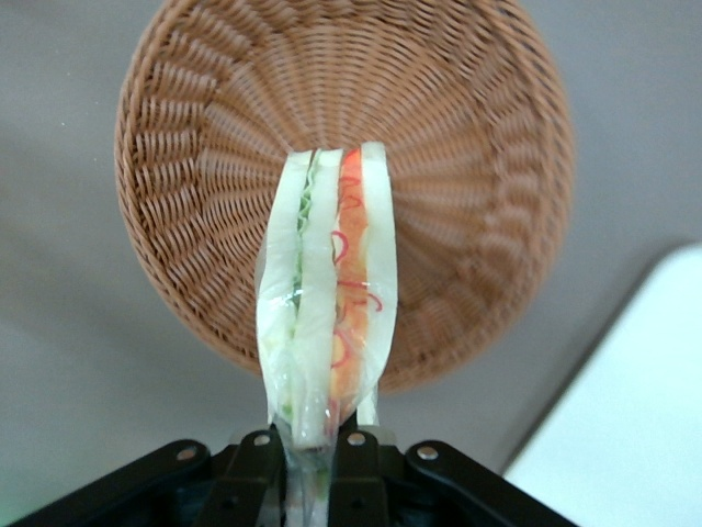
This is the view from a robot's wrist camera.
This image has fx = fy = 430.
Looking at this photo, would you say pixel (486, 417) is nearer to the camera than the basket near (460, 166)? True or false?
False
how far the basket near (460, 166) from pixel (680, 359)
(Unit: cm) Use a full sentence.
The basket near (460, 166) and pixel (680, 359) sit about 22.3 centimetres from each other.
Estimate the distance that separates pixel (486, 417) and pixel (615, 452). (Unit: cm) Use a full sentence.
Taking depth into account, pixel (486, 417) and pixel (615, 452) are 10.7 centimetres apart.
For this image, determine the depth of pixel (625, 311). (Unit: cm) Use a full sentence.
From where the picture was taken, pixel (625, 311) is about 31.4 centimetres away.
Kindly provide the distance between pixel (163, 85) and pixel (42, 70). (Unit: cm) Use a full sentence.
The distance separating pixel (163, 85) and pixel (42, 70) is roughly 13.6 centimetres.
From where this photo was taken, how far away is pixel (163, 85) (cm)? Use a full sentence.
The z-distance from the camera to pixel (163, 85) is 27.6 centimetres.
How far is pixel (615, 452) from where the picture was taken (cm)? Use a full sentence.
The range from the camera to pixel (615, 452) is 34.6 centimetres.
